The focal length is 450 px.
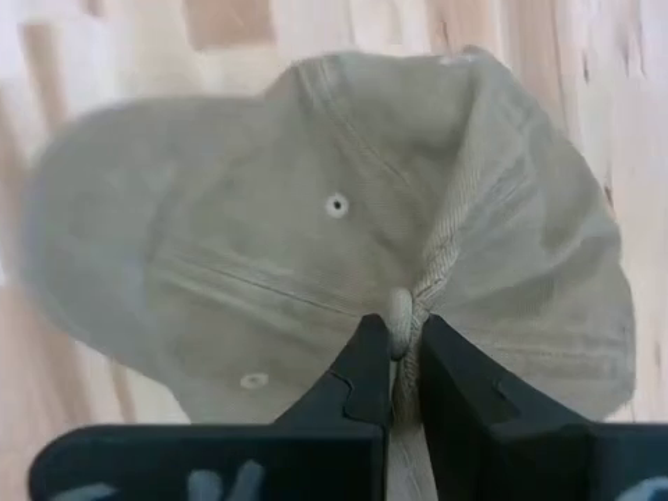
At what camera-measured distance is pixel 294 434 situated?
36 millimetres

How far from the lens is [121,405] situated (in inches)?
11.20

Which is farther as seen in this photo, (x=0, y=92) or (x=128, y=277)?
(x=0, y=92)

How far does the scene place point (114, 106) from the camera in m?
0.26

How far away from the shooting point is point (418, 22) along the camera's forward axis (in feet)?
0.85

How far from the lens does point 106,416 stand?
0.935 feet

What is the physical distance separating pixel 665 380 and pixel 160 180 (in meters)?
0.34

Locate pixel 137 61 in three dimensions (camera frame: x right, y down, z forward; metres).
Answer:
(-0.109, -0.105, 0.258)

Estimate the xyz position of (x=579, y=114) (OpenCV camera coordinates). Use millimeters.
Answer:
(151, -84, 269)

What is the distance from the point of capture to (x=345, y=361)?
0.08 m

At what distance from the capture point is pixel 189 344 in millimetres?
221

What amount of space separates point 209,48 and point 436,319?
22.3 centimetres

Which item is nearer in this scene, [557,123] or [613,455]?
[613,455]

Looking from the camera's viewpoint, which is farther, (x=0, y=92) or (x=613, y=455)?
(x=0, y=92)

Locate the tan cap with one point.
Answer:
(329, 221)

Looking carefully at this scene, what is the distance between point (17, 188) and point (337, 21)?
0.20 metres

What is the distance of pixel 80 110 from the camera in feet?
0.85

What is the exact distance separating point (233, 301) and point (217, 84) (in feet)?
0.42
